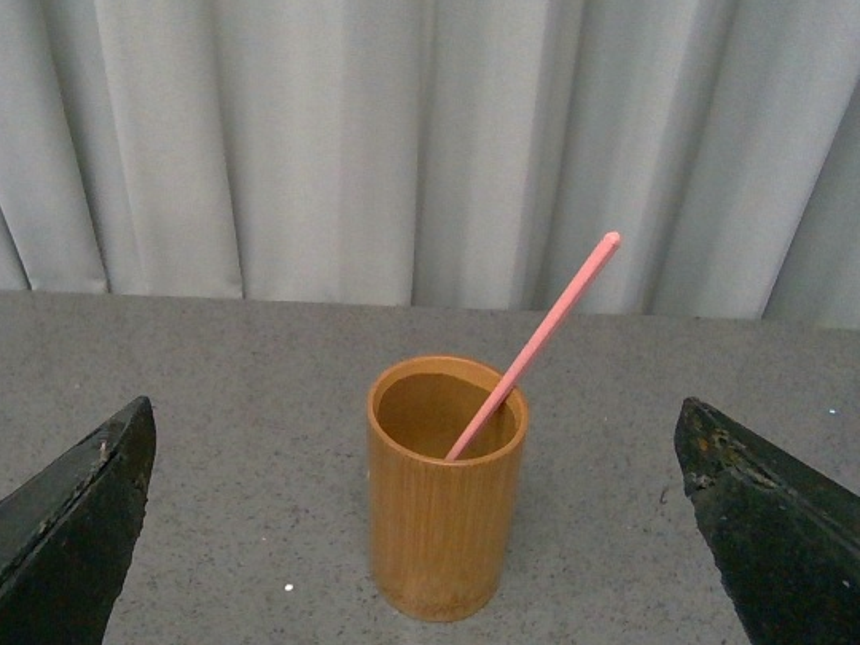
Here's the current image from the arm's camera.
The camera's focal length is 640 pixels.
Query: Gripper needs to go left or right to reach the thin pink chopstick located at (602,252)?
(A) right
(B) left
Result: (A)
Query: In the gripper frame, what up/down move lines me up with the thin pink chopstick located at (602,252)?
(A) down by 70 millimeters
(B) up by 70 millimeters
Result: (A)
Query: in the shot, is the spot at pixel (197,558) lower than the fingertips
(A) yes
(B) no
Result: (A)
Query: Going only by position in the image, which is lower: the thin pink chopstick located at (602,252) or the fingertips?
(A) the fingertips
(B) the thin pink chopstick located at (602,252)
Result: (A)
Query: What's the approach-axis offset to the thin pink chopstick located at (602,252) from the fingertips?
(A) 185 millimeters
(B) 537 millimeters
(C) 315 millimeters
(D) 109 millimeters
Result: (A)
